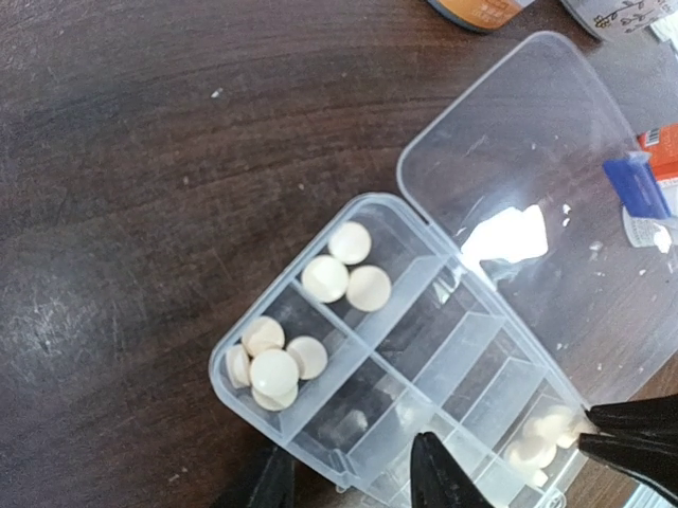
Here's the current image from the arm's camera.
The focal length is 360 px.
The camera sees the spot at pixel 204,35 at a depth of 92 mm.
In this image, the depth of the spot at pixel 599,220 is roughly 156 mm.
In camera coordinates, the spot at pixel 225,204 has a depth of 94 mm.
Measured from the camera, the spot at pixel 256,360 is 84 mm away.
From where the picture was taken, the spot at pixel 610,406 is about 93 mm away.
The spot at pixel 204,35 lies at a distance from the spot at pixel 211,328 of about 92 mm.
In camera coordinates, the spot at pixel 211,328 has a depth of 91 mm.
